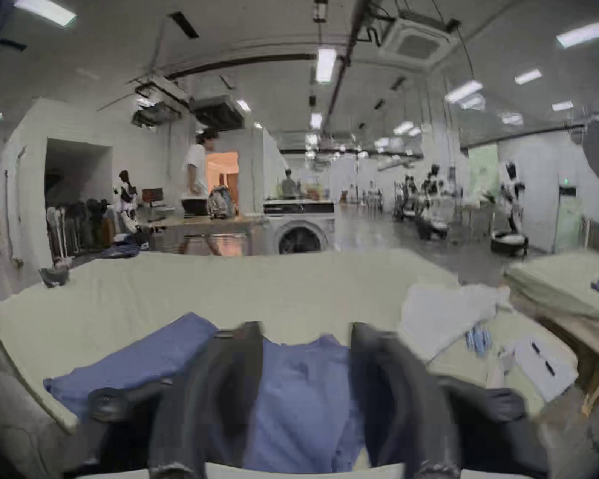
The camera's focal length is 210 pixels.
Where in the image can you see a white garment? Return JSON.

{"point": [448, 309]}

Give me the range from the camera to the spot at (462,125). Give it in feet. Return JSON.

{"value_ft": 16.2}

